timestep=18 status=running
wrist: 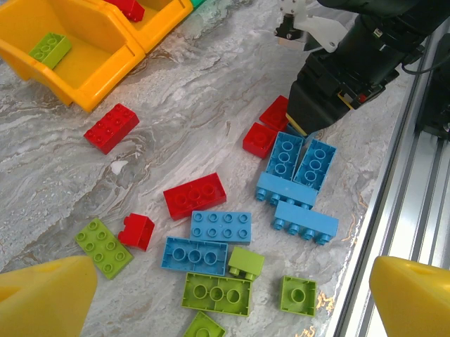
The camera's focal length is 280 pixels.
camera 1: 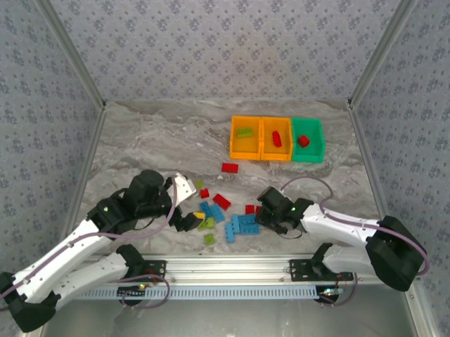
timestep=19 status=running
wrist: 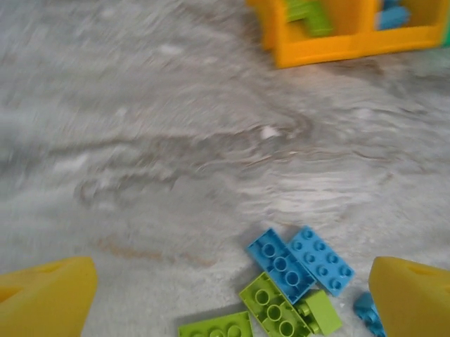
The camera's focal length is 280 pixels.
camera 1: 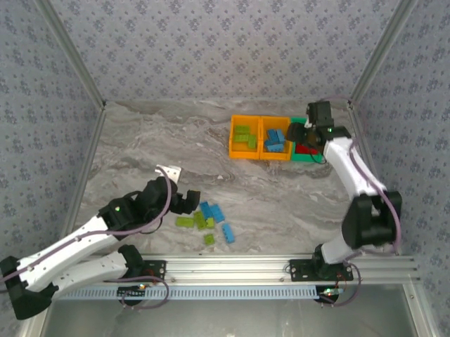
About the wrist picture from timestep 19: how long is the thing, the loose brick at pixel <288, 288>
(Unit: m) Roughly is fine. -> 0.06 meters
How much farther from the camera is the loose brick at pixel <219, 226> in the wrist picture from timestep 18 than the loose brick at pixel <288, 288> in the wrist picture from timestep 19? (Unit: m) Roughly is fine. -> 0.04 meters
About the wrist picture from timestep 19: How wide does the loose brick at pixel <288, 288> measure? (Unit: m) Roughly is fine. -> 0.03 meters
